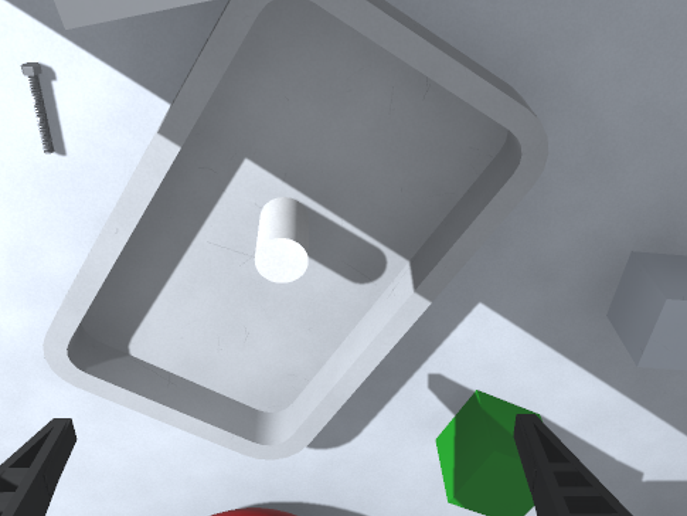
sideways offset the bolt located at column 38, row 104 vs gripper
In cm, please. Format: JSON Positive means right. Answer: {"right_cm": -7.5}
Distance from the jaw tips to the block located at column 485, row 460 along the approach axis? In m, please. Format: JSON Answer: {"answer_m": 0.067}
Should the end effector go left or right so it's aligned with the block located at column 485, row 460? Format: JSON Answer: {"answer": "right"}
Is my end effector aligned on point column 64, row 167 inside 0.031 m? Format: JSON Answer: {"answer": false}
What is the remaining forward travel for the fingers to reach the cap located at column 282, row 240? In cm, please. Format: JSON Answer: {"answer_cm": 6.3}
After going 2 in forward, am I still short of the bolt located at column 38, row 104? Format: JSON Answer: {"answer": true}
